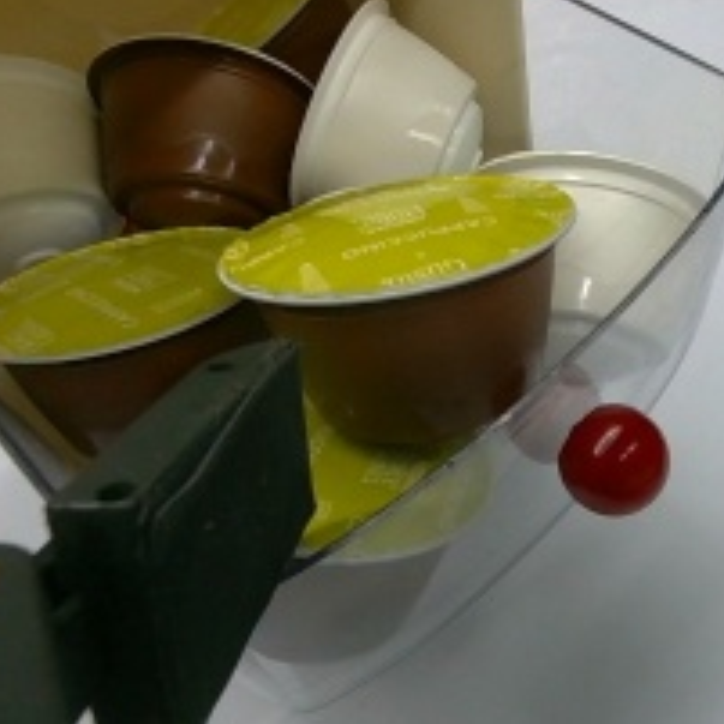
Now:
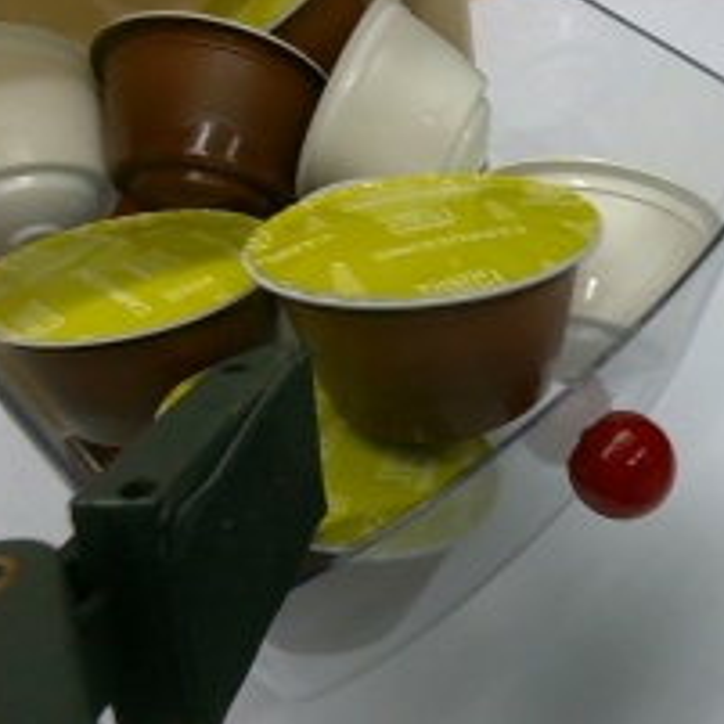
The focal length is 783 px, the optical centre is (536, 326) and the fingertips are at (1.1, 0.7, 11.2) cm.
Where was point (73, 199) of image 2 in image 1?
[74, 223]
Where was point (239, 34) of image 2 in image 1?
[227, 52]
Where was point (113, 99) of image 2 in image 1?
[109, 123]
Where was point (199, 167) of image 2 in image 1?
[197, 185]
